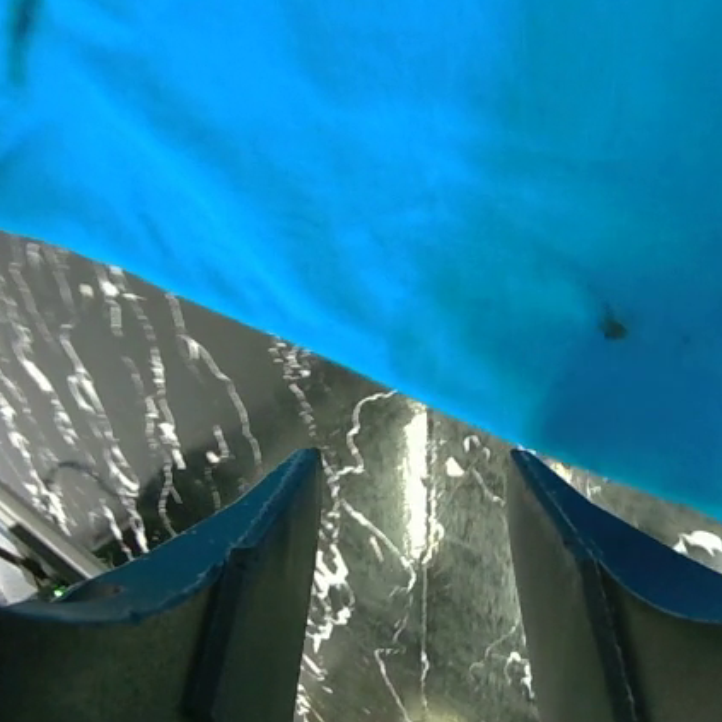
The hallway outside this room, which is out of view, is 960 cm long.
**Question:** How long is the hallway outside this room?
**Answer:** 960 cm

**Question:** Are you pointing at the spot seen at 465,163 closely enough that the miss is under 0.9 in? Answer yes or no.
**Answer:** no

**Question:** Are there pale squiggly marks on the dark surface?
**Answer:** Yes, pale squiggly marks run across the dark surface.

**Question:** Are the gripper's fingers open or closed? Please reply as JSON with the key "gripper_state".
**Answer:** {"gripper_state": "open"}

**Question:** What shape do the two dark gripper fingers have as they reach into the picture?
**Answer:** They are wedge-like, narrowing toward their tips.

